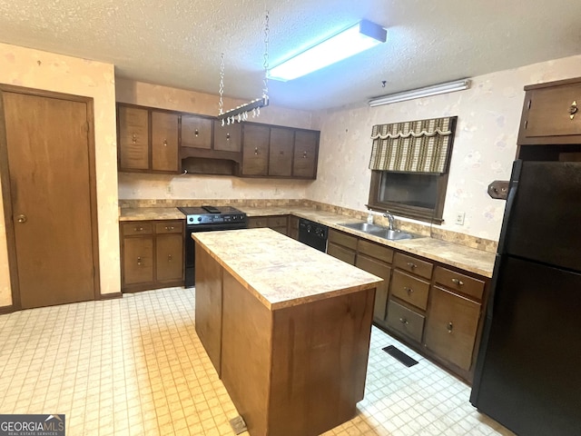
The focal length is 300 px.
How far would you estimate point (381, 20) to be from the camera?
1786 mm

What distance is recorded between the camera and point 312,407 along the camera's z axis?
1.68m

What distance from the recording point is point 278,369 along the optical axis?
4.91 ft

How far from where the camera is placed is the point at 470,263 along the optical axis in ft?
7.31

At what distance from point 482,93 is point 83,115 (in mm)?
3699

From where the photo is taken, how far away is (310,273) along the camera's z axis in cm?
174

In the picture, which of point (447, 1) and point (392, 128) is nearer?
point (447, 1)

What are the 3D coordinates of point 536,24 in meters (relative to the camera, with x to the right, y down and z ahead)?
(1.43, -1.12, 1.73)

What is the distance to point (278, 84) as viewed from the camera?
128 inches

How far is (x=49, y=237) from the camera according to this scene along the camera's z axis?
294cm

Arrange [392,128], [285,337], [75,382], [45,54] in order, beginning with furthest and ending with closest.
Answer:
[392,128]
[45,54]
[75,382]
[285,337]

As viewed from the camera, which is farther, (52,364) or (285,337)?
(52,364)

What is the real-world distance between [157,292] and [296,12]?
3185mm

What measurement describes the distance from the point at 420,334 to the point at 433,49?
89.7 inches

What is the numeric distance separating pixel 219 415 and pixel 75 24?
279cm

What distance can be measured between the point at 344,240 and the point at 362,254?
0.31 metres

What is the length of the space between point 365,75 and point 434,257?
5.82 ft

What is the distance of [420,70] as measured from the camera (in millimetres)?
2582

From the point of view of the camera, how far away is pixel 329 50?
2027 millimetres

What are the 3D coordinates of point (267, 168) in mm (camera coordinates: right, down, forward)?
(-339, -724, 4359)

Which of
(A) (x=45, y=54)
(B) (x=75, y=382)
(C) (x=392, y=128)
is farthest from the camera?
(C) (x=392, y=128)

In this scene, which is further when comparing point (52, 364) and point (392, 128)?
point (392, 128)

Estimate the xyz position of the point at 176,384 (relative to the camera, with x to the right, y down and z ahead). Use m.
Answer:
(-0.79, 1.16, 2.08)
